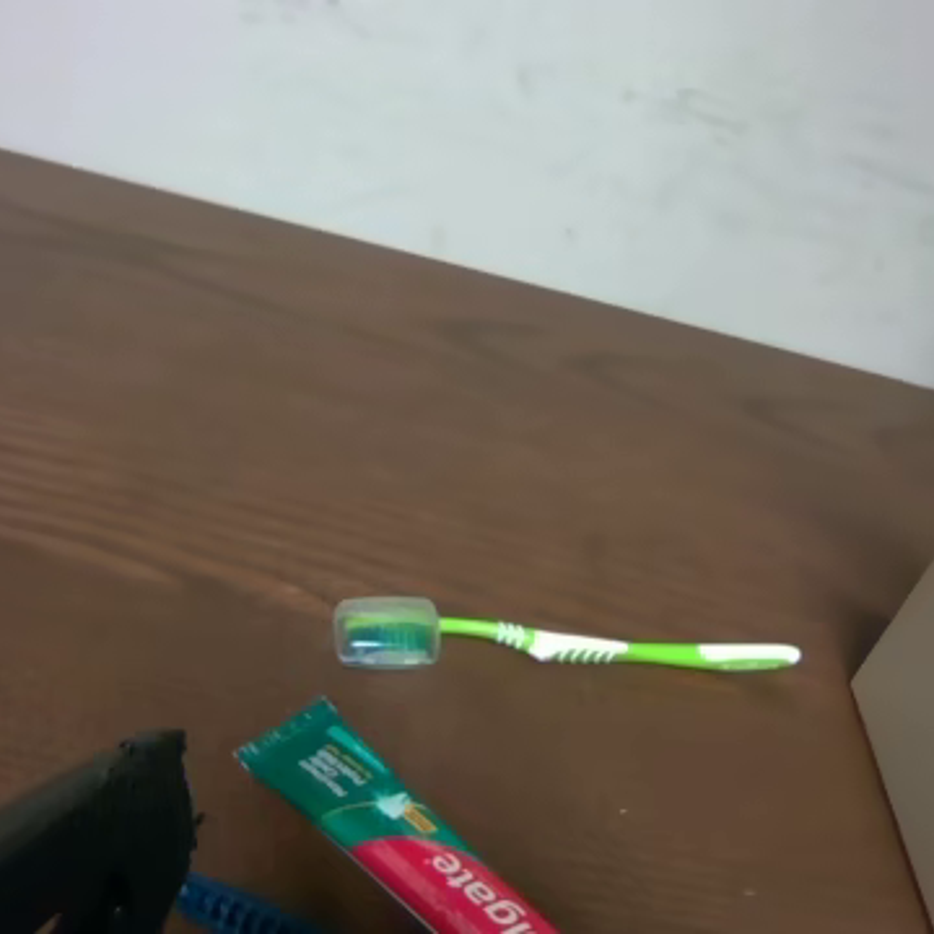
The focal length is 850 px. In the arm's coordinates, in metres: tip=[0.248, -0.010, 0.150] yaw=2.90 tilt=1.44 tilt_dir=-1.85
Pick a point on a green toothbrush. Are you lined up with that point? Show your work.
Green toothbrush: at (390, 626)
Spot straight below the gripper: below the picture
Offset right in the picture ~ -0.026 m
Offset up in the picture ~ 0.161 m
Picture right, in the arm's axes = (cos(yaw), sin(yaw)) = (cos(2.90), sin(2.90)) = (-0.971, 0.239)
Picture up, in the arm's axes = (-sin(yaw), cos(yaw)) = (-0.239, -0.971)
Move = offset right * picture right + offset up * picture up = -0.026 * (-0.971, 0.239) + 0.161 * (-0.239, -0.971) = (-0.013, -0.163) m
Target = tip + move = (0.248, -0.010) + (-0.013, -0.163) = (0.235, -0.173) m
Length of the move = sqrt((-0.013)**2 + (-0.163)**2) = 0.164 m
Lined up (within 0.02 m)? 0.164 >= 0.02, so no
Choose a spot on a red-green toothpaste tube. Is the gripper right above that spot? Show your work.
Red-green toothpaste tube: at (307, 756)
Spot straight below the gripper: below the picture
Offset right in the picture ~ -0.040 m
Offset up in the picture ~ 0.103 m
Picture right, in the arm's axes = (cos(yaw), sin(yaw)) = (cos(2.90), sin(2.90)) = (-0.971, 0.239)
Picture up, in the arm's axes = (-sin(yaw), cos(yaw)) = (-0.239, -0.971)
Move = offset right * picture right + offset up * picture up = -0.040 * (-0.971, 0.239) + 0.103 * (-0.239, -0.971) = (0.014, -0.110) m
Target = tip + move = (0.248, -0.010) + (0.014, -0.110) = (0.262, -0.120) m
Length of the move = sqrt(0.014**2 + (-0.110)**2) = 0.111 m
Lined up (within 0.02 m)? 0.111 >= 0.02, so no
